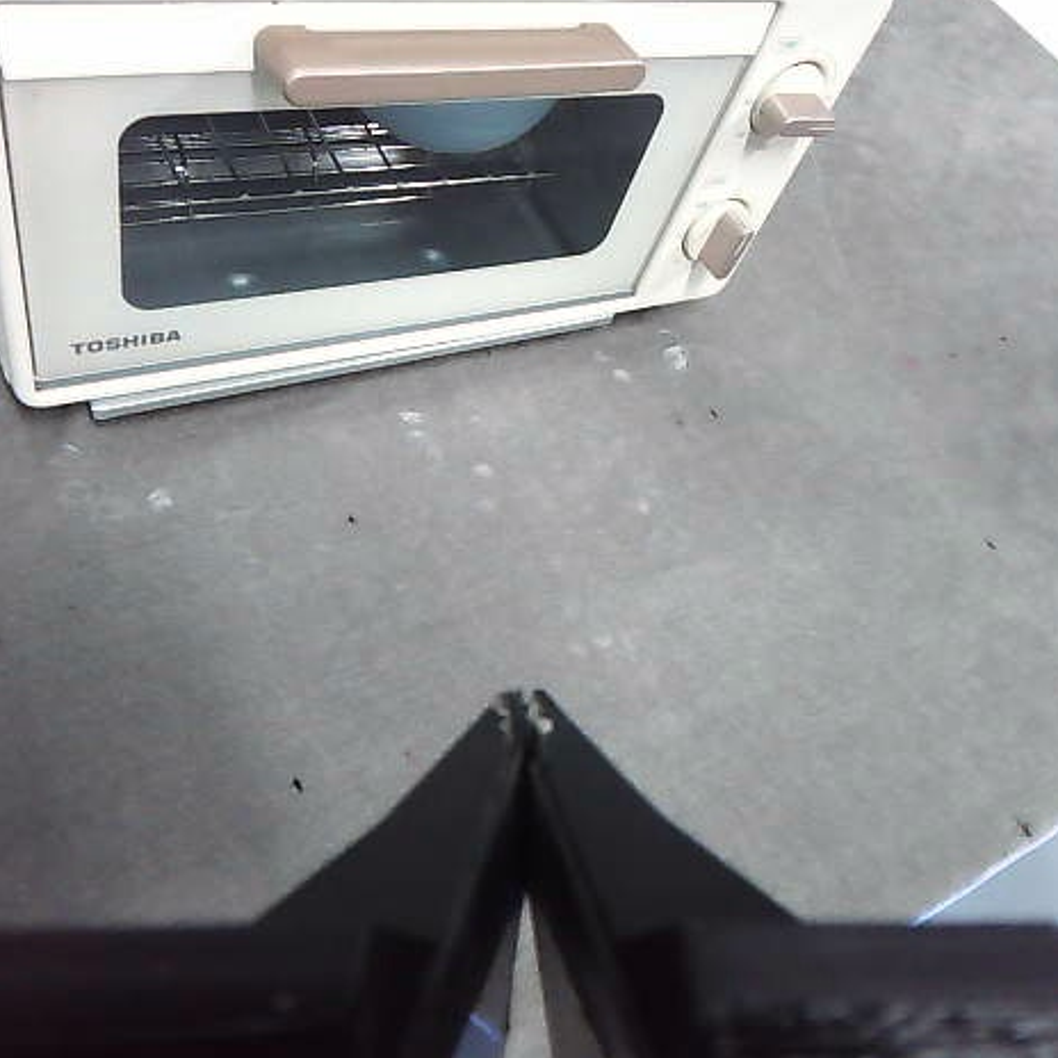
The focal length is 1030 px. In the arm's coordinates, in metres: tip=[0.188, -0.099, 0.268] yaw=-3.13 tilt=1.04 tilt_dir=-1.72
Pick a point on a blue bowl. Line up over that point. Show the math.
Blue bowl: at (464, 124)
Going straight down, the gripper lands: below the image
Error right in the image ~ 0.006 m
Error up in the image ~ 0.317 m
Image right, in the arm's axes = (cos(yaw), sin(yaw)) = (cos(-3.13), sin(-3.13)) = (-1.000, -0.012)
Image up, in the arm's axes = (-sin(yaw), cos(yaw)) = (0.012, -1.000)
Move = error right * image right + error up * image up = 0.006 * (-1.000, -0.012) + 0.317 * (0.012, -1.000) = (-0.002, -0.317) m
Target = tip + move = (0.188, -0.099) + (-0.002, -0.317) = (0.186, -0.416) m
Length of the move = sqrt((-0.002)**2 + (-0.317)**2) = 0.317 m
Lined up to begin with (within 0.02 m)? 0.317 >= 0.02, so no
